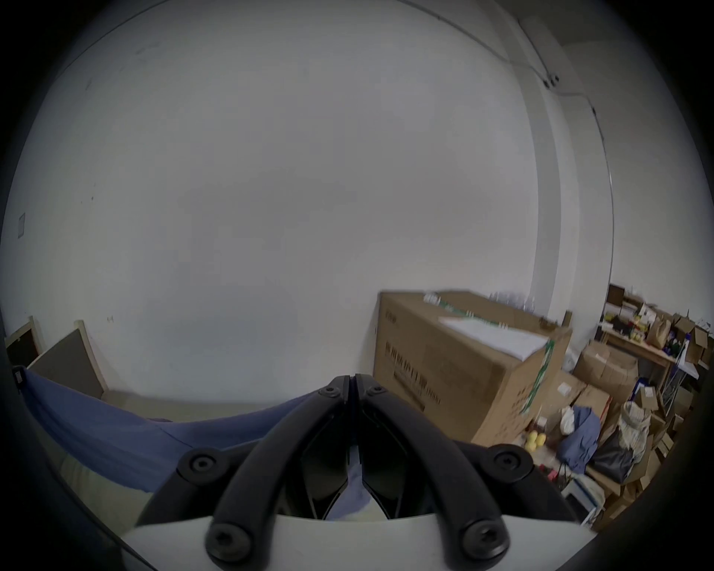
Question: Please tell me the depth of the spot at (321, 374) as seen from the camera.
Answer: Roughly 34.5 inches from the viewpoint.

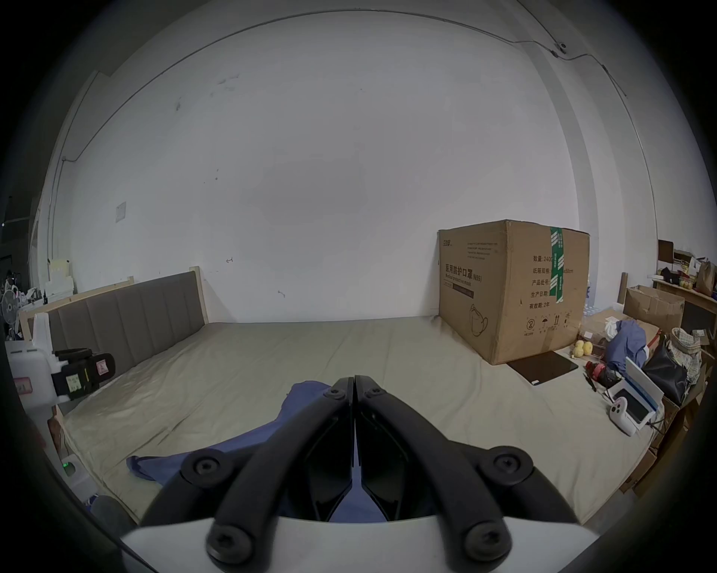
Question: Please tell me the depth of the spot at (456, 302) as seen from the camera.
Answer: Roughly 37.7 inches from the viewpoint.

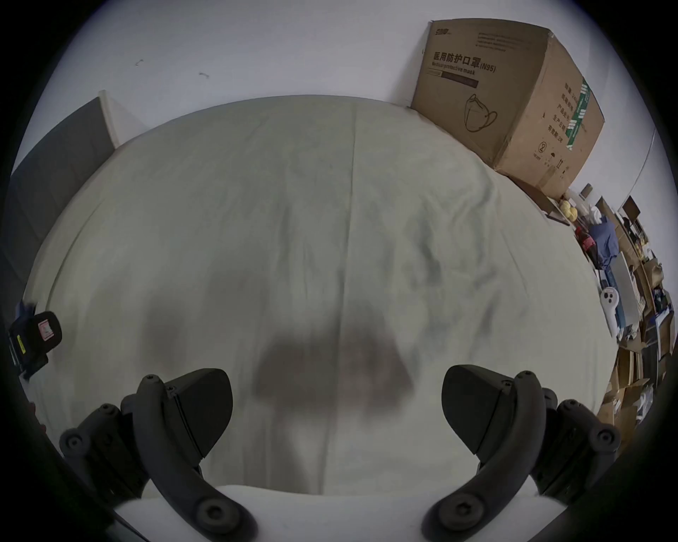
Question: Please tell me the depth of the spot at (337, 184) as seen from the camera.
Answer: Roughly 8.6 inches from the viewpoint.

